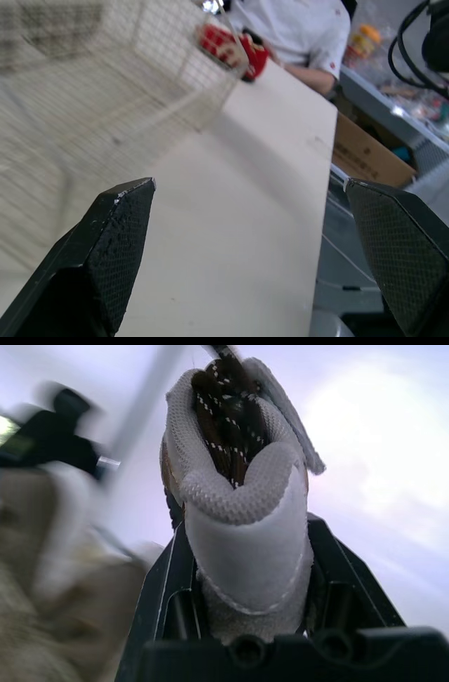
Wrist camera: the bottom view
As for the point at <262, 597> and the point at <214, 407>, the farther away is the point at <214, 407>.
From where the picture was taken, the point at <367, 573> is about 2.6 in away.
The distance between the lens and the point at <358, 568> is 2.6 in.
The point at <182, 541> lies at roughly 3.0 in from the camera.
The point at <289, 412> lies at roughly 3.5 in from the camera.
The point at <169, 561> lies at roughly 2.8 in from the camera.
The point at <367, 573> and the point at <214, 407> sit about 2.5 in from each other.
